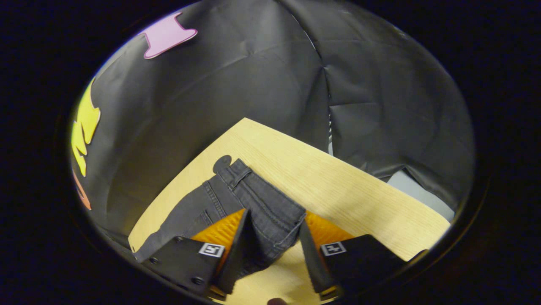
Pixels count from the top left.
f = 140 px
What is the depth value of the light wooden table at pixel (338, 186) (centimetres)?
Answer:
14.2
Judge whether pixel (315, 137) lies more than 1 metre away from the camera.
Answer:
no
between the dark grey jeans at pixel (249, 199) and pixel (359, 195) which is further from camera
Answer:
dark grey jeans at pixel (249, 199)
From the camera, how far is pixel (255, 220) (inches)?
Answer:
5.6
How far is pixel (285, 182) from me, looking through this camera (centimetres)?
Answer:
18.1
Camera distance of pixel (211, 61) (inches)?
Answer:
10.7
